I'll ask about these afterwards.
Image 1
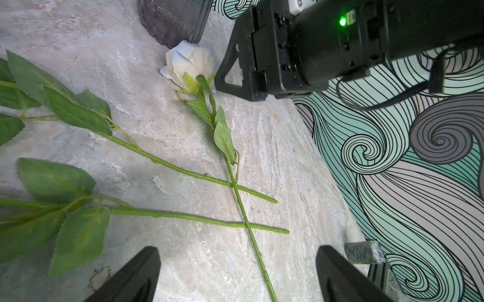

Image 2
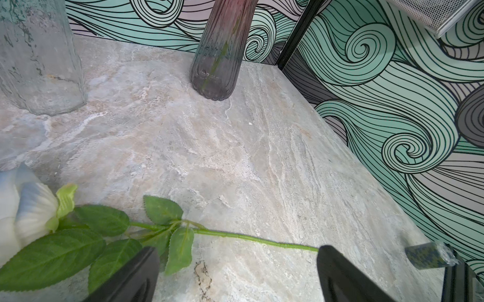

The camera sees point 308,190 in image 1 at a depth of 0.39 m.
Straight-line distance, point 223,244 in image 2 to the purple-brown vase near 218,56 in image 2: 0.31 m.
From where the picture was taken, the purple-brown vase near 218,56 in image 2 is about 0.34 m away.
